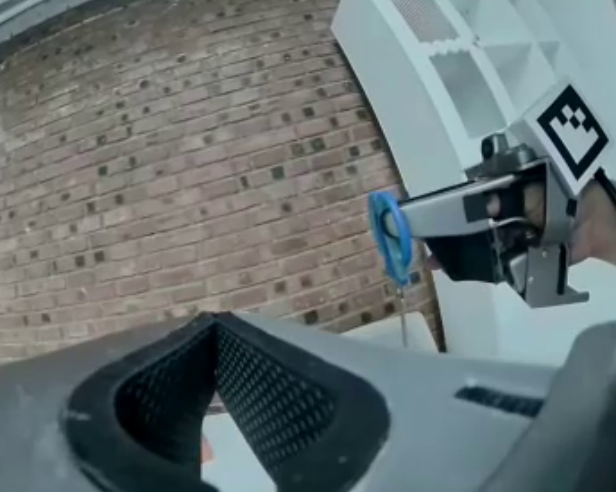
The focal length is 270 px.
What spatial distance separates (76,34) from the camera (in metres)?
0.63

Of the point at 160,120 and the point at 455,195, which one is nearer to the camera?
the point at 455,195

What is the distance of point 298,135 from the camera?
881 mm

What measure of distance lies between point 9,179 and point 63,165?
0.28 m

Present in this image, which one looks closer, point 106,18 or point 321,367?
point 321,367

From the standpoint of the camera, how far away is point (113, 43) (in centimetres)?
68.4

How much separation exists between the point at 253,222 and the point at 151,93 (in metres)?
0.60

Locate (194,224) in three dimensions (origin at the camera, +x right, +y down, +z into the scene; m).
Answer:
(-0.352, -0.060, 0.800)

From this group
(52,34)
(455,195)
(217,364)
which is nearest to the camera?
(217,364)

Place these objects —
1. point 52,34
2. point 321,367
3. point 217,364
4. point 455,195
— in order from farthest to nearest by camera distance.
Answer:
point 52,34 > point 455,195 > point 217,364 > point 321,367

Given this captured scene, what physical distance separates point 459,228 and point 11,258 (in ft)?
4.08

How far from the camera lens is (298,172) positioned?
2.895 ft

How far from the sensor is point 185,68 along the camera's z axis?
0.77 meters

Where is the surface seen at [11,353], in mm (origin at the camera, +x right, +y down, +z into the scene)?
(-1050, 509, 629)

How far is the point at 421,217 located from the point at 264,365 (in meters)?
0.17

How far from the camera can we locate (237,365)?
100 mm

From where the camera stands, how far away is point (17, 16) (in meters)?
0.46

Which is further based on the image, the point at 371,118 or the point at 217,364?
the point at 371,118

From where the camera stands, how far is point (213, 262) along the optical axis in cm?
82.0

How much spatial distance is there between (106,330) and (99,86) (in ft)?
3.01

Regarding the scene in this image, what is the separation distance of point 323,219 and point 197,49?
78.8 cm

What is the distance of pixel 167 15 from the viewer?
74.0cm

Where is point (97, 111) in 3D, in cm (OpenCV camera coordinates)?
(-74.1, -47.5, 68.8)
